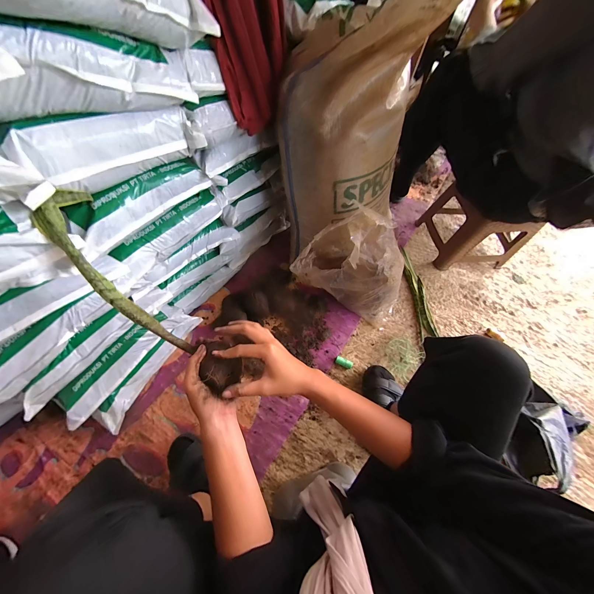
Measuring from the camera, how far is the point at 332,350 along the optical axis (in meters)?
0.799

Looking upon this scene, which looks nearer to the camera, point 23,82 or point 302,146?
point 23,82

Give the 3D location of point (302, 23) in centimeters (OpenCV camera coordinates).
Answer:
(1.3, -60.5, 55.5)

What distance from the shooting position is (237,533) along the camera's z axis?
297 mm

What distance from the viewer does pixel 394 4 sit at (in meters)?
0.424

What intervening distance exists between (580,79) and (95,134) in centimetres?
97.6

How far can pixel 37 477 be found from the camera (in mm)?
586

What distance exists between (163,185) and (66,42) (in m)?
0.215

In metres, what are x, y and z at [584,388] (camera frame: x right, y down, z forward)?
(0.899, 0.286, 0.784)

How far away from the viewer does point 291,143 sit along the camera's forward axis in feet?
1.938

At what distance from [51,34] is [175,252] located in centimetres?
38.4

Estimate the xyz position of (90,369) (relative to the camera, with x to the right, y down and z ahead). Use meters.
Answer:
(-0.469, 0.166, 0.570)

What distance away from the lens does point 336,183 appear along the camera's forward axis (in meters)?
0.634

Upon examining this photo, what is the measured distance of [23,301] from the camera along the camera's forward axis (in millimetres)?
421

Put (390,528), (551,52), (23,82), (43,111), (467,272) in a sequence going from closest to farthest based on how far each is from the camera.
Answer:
1. (390,528)
2. (23,82)
3. (43,111)
4. (551,52)
5. (467,272)

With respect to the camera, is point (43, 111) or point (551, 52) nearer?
point (43, 111)

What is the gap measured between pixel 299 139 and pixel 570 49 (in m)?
0.580

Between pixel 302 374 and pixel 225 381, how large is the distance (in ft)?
0.356

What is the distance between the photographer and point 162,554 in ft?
0.952

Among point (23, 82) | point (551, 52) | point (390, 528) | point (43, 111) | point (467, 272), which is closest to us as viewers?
point (390, 528)

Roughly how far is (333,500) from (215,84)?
774 mm

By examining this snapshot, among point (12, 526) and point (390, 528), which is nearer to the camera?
point (390, 528)

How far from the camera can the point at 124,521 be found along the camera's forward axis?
0.951 feet
